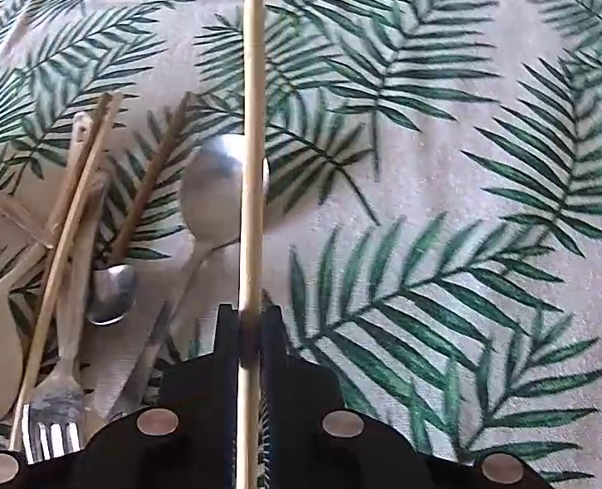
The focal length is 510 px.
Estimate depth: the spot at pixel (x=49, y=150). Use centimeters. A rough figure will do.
roughly 28 centimeters
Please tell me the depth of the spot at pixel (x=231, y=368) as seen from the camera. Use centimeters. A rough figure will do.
roughly 10 centimeters
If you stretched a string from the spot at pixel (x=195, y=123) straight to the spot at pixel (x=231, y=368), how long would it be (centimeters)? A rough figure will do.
roughly 19 centimeters
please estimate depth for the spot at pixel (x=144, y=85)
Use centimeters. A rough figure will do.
roughly 29 centimeters
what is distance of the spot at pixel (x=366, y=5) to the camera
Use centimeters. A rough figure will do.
roughly 28 centimeters
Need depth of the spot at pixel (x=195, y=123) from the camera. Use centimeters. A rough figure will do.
roughly 26 centimeters
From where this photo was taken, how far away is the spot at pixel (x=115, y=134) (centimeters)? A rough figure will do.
roughly 27 centimeters
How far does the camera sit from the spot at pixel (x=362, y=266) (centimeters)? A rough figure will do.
roughly 20 centimeters
